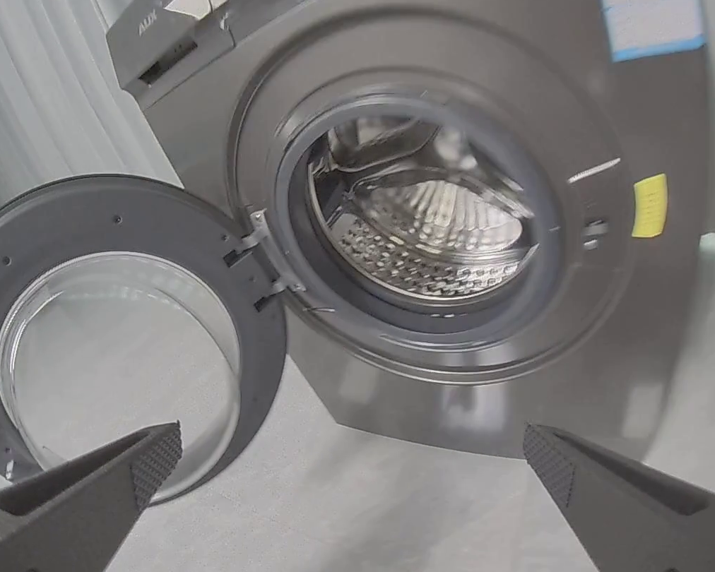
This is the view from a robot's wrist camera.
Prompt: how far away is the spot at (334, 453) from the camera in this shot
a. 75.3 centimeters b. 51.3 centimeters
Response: a

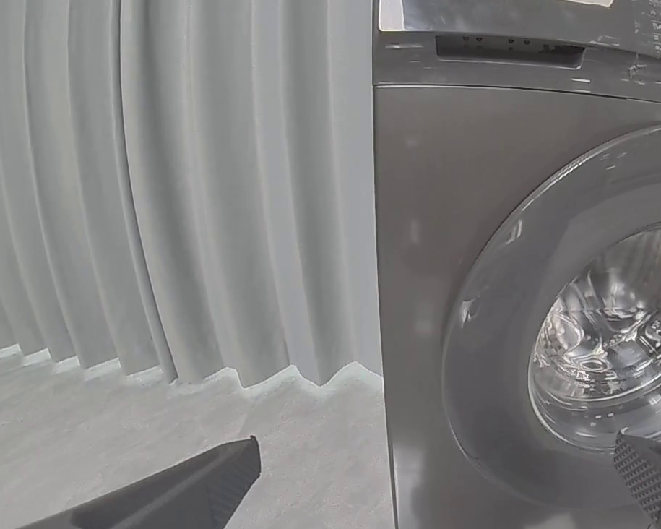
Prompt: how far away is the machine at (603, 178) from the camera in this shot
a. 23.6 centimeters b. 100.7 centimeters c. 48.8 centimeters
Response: a

